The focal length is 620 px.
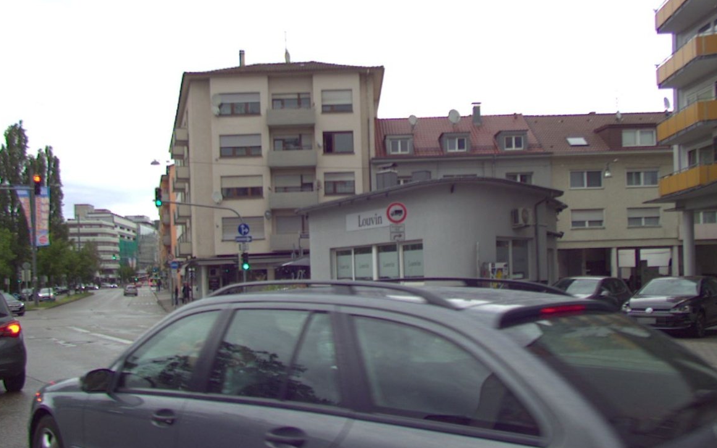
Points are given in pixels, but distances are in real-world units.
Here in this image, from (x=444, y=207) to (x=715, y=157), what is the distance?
17.1m

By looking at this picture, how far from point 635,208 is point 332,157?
2180cm

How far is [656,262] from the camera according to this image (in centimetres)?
5750

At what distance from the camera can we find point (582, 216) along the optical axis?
146 feet

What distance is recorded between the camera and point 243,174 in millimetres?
43556

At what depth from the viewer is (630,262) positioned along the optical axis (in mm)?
62207

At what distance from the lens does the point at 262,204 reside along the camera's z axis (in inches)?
1710

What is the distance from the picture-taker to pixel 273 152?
44.5m

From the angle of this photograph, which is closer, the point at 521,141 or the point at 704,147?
the point at 704,147

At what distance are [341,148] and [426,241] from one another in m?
32.0

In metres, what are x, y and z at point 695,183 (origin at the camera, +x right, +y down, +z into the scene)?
(14.98, -1.71, 28.10)

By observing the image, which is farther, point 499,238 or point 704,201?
point 704,201

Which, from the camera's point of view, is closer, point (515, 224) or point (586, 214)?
point (515, 224)

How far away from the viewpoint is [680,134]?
2978cm

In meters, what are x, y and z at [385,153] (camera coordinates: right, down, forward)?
(1.93, -4.96, 45.27)

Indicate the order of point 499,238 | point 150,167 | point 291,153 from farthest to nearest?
point 291,153, point 150,167, point 499,238

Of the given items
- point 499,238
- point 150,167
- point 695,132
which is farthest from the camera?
point 150,167

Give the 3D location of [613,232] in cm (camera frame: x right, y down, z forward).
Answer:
(1805, 63, 4431)

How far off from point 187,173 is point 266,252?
977cm

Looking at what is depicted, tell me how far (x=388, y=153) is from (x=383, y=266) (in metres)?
25.4

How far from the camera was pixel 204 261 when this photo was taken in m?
42.9

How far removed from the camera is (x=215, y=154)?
43.6 meters

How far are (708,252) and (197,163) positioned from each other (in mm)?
39648
